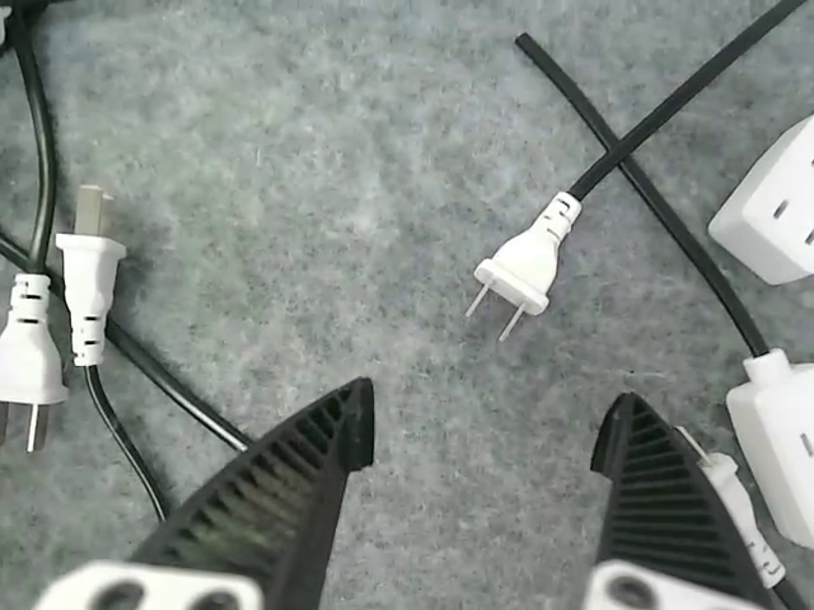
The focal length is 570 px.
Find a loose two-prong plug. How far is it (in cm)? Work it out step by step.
Pixel: (522, 270)
Opposite edges: (507, 242), (549, 288)
Span in pixels = √((549 − 507)² + (288 − 242)²) = 62 px
Physical span ≈ 1.9 cm
Distance from the camera = focal length × physical span ÷ span in pixels = 570 × 1.9 ÷ 62 = 17.5 cm
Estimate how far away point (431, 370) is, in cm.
18.2
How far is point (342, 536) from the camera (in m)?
0.177
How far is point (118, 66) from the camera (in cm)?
19.2
